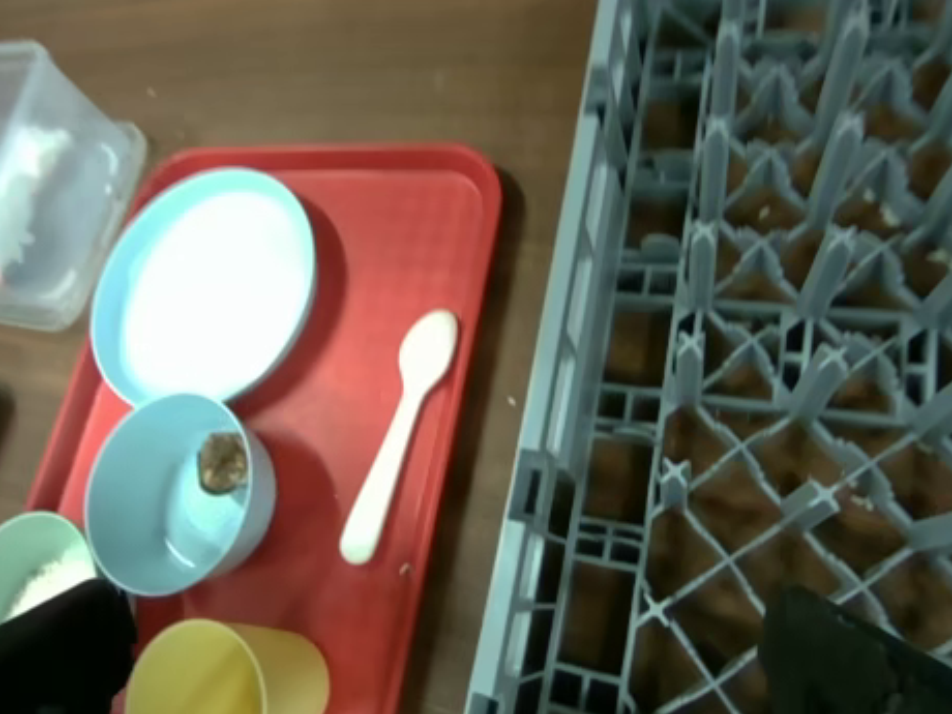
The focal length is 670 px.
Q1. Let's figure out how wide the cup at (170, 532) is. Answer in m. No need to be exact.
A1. Around 0.12 metres, I'd say.

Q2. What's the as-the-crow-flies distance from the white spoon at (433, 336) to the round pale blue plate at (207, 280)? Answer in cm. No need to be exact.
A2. Estimated: 19 centimetres.

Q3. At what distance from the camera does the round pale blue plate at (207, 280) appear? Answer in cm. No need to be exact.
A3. Looks like 49 centimetres.

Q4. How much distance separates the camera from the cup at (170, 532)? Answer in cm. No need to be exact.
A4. Maybe 43 centimetres.

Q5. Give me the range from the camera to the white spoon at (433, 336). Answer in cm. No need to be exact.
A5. Approximately 41 centimetres.

